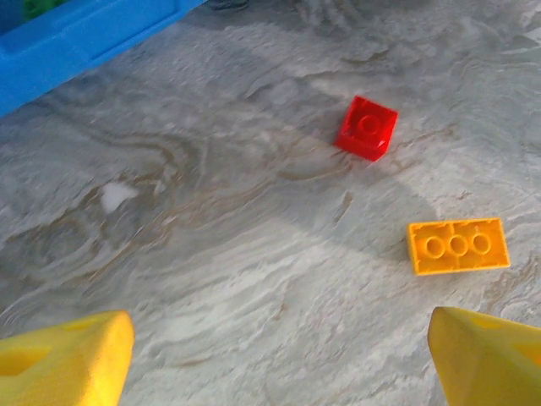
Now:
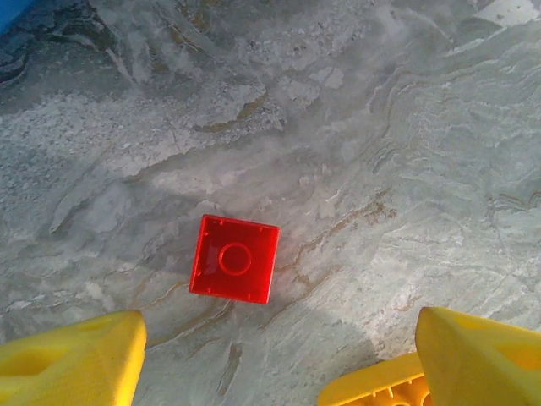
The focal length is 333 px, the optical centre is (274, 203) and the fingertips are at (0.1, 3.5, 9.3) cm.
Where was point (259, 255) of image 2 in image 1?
[384, 126]
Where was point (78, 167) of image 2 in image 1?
[268, 64]
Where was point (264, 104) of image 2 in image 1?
[385, 56]
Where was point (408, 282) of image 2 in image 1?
[464, 182]
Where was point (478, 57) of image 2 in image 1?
[523, 58]
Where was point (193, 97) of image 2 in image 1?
[343, 42]
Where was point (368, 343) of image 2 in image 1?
[433, 214]
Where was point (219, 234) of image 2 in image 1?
[362, 108]
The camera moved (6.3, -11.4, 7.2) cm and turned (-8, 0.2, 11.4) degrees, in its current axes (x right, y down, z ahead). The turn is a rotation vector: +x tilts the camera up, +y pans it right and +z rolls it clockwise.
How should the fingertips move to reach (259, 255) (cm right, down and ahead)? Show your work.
Same point in image 1: (384, 126)
Lens distortion: small
Without the rotation = (384, 126) rotated by (8, -0.2, -11.4) degrees = (365, 54)
Disparity in y = 54 − 255 = -201 px
Pixels from centre = 54 − 203 = -149 px
Depth = (focal length × move down − pixels from centre × move ahead) / disparity = (333 × (-11.4) − (-149) × 7.2) / (-201) = (-3796.2 − (-1072.8)) / (-201) = -2723.4 / (-201) = 13.5 cm
Right of the camera = (x − centre x) × depth / focal length = (259 − 274) × 13.5 / 333 = -0.6 cm
Down from the camera = (y − centre y) × depth / focal length = (255 − 203) × 13.5 / 333 = 2.1 cm
From the fingertips = (right, down, depth) − fingertips = (-0.6, 2.1, 13.5) − (0.1, 3.5, 9.3) = (-0.7, -1.4, 4.2) cm
Between the fingers? no
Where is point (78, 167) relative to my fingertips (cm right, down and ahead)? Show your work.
Same point in image 1: (268, 64)
Lens distortion: small
Without the rotation = (268, 64) rotated by (8, -0.2, -11.4) degrees = (232, 10)
Disparity in y = 10 − 167 = -157 px
Pixels from centre = 10 − 203 = -193 px
Depth = (focal length × move down − pixels from centre × move ahead) / disparity = (333 × (-11.4) − (-193) × 7.2) / (-157) = (-3796.2 − (-1389.6)) / (-157) = -2406.6 / (-157) = 15.3 cm
Right of the camera = (x − centre x) × depth / focal length = (78 − 274) × 15.3 / 333 = -9.0 cm
Down from the camera = (y − centre y) × depth / focal length = (167 − 203) × 15.3 / 333 = -1.7 cm
From the fingertips = (right, down, depth) − fingertips = (-9.0, -1.7, 15.3) − (0.1, 3.5, 9.3) = (-9.1, -5.2, 6.0) cm
Between the fingers? no
